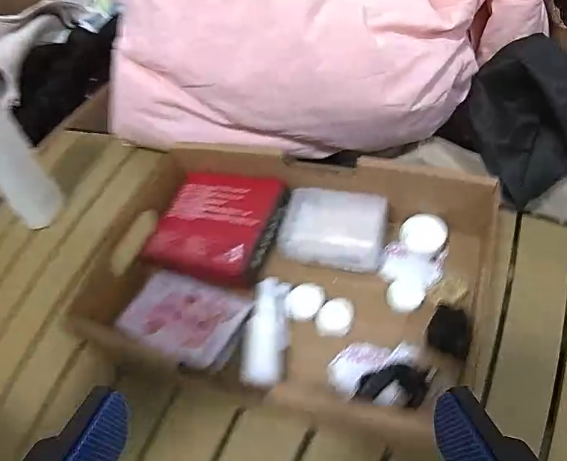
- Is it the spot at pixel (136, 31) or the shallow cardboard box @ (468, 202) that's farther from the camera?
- the spot at pixel (136, 31)
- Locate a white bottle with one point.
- (264, 332)
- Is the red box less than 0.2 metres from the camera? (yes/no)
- no
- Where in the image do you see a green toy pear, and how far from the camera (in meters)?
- not in the image
